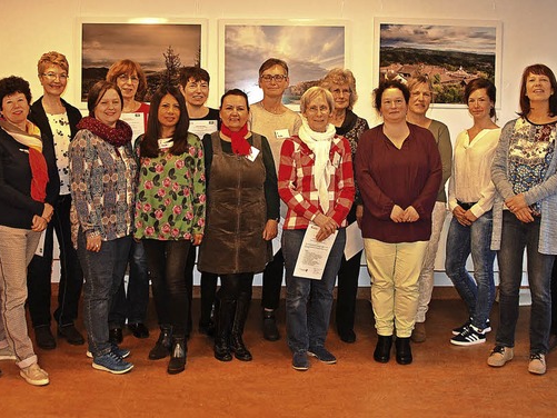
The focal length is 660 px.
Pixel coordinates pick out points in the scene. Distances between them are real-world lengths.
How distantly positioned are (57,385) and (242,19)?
10.9 ft

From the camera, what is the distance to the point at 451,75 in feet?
18.3

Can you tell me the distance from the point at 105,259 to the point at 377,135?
1.67 meters

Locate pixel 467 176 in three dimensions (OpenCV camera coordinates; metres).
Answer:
(1.18, -0.20, 4.13)

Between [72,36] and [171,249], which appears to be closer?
[171,249]

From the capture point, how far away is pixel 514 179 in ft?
12.3

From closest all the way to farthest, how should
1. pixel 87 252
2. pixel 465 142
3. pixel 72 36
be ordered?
pixel 87 252 → pixel 465 142 → pixel 72 36

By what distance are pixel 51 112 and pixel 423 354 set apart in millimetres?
2724

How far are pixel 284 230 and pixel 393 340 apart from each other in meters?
1.05

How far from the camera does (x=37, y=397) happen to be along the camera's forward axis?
3.28m

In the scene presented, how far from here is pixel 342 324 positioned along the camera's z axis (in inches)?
172

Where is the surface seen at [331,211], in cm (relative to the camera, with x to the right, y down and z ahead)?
(30, 2, 370)

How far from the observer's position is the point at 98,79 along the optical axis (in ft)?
17.7

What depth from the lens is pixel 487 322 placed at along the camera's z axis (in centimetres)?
443

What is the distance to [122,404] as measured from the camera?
322cm

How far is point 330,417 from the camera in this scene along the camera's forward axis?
3107 millimetres

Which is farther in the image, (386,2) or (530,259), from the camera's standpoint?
(386,2)

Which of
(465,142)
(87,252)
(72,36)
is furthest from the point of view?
(72,36)

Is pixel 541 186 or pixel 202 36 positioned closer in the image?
pixel 541 186

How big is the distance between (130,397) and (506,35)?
14.0ft

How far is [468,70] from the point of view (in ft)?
18.3

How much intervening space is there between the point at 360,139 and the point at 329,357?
4.23ft

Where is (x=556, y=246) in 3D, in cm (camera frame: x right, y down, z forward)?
(151, 20, 362)
